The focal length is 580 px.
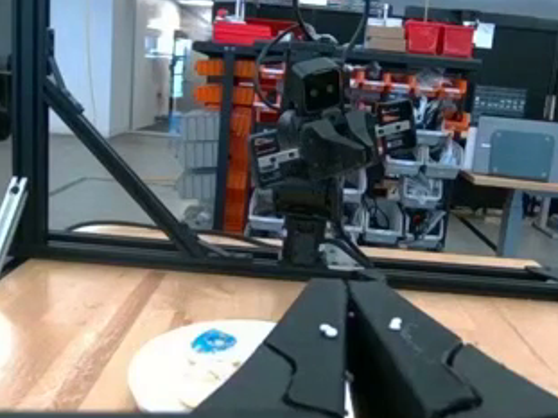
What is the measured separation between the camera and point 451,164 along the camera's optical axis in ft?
6.764

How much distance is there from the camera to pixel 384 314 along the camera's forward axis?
0.083m

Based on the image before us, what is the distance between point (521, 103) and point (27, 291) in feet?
11.409

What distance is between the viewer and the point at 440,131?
2.089 metres

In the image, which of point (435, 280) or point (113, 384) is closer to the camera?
point (113, 384)

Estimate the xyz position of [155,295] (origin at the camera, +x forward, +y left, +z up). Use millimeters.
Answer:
(653, 138, -96)

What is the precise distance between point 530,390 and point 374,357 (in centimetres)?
2.1

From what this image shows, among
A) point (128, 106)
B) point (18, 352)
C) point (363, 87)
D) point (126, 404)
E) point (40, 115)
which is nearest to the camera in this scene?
point (126, 404)

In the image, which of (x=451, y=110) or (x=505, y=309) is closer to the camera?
(x=505, y=309)

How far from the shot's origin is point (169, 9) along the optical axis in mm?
4917

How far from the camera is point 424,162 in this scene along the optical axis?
205.8cm

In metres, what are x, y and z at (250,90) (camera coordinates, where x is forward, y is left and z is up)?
(2.344, 0.116, 0.481)

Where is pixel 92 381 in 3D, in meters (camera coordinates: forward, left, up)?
(0.470, 0.150, -0.138)

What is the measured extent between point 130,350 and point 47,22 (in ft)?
1.311

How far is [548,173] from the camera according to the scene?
2054 mm

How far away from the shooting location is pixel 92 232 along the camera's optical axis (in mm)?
812

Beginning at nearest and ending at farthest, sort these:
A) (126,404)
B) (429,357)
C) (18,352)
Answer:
(429,357) < (126,404) < (18,352)

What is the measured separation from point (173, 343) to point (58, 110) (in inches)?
13.52

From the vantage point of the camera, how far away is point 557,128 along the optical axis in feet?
6.647

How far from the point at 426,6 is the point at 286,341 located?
475.0cm

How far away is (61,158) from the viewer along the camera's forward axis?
12.448ft

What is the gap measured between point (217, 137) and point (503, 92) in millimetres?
2007

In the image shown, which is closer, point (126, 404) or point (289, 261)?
point (126, 404)
